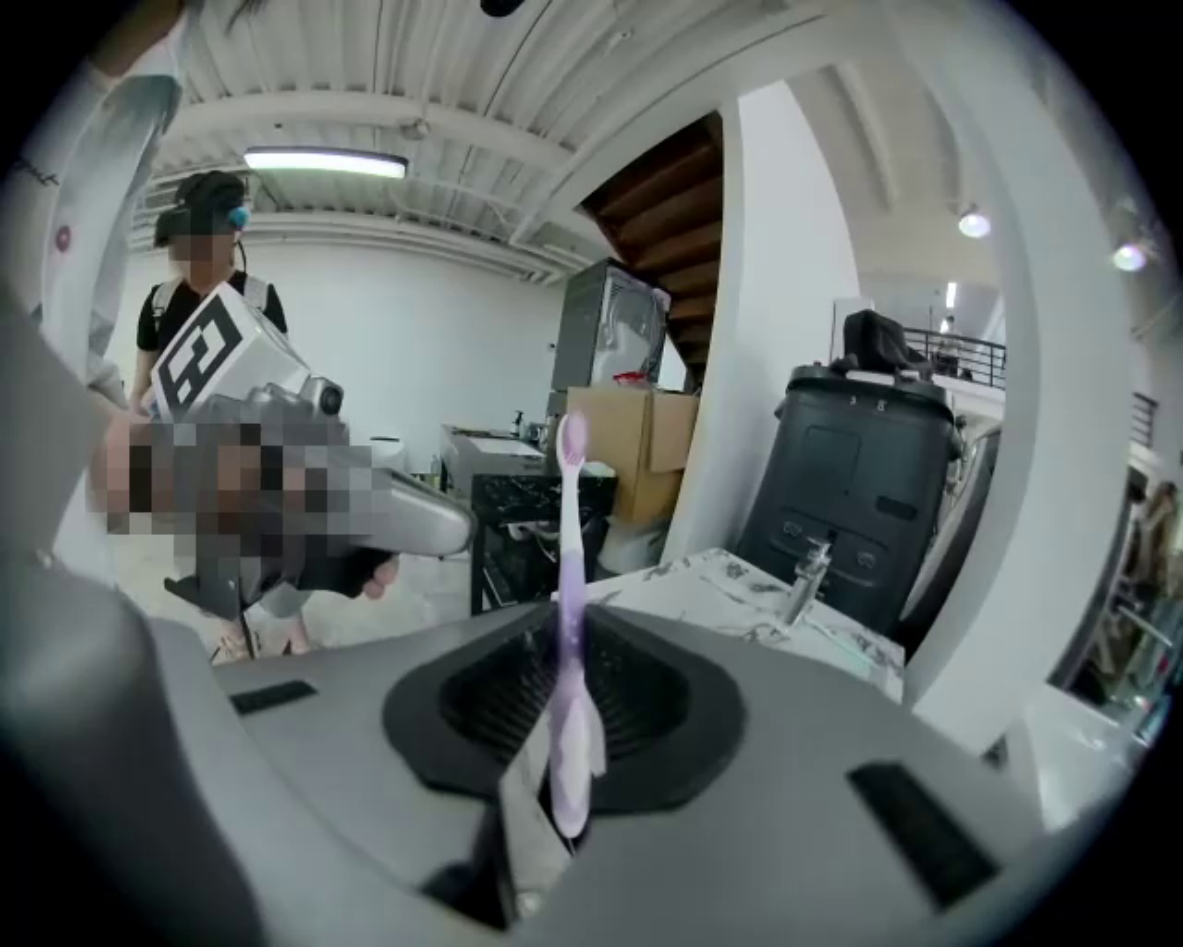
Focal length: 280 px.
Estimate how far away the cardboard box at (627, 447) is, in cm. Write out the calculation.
True size ≈ 46.3 cm
Opposite edges: (619, 519), (634, 388)
Size in the image = sqrt((634 - 619)^2 + (519 - 388)^2) = 132 px
Depth = focal length * true size / size in the image = 280 * 46.3 / 132 = 98.2 cm
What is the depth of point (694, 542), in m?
0.984
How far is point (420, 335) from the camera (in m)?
2.530
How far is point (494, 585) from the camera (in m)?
1.028
